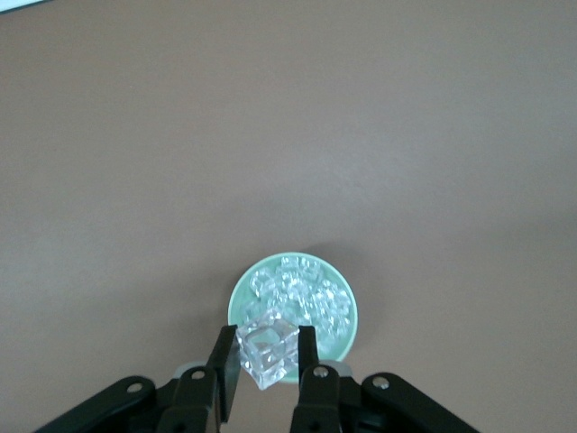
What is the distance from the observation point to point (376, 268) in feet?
1.350

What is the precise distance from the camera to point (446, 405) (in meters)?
0.408

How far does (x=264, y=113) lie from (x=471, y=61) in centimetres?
25.4

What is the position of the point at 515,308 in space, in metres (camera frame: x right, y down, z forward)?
(0.264, 0.106, 0.406)

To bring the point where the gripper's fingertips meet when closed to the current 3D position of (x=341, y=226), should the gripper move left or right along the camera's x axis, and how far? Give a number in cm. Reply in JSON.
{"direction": "right", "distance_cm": 7.1}

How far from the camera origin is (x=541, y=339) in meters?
0.405

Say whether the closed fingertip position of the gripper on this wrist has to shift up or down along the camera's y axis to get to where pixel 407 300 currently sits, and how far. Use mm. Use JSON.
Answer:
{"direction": "down", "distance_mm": 38}

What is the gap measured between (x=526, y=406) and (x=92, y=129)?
614mm

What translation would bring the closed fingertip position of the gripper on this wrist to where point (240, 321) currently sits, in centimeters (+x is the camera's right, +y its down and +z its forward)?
(-4.4, 5.4, 22.0)

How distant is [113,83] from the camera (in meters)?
0.422

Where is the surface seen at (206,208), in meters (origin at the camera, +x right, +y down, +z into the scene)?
(-0.100, -0.011, 0.418)

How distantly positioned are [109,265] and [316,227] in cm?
25.5

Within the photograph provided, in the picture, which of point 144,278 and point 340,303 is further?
point 144,278

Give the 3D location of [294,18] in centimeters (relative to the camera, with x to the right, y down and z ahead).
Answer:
(0.5, -24.0, 41.7)

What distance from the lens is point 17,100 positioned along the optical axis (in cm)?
42.5

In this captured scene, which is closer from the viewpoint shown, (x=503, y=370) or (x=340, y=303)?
(x=340, y=303)

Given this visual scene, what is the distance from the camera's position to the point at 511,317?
1.334ft

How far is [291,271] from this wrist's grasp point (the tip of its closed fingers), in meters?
0.217

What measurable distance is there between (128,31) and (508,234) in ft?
1.702

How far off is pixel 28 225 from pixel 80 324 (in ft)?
0.448

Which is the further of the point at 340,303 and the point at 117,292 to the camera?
the point at 117,292

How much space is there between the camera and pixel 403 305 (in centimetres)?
41.0

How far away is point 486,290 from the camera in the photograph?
1.337 feet

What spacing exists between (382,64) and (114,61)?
0.324 metres

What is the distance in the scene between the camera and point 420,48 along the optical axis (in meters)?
0.412
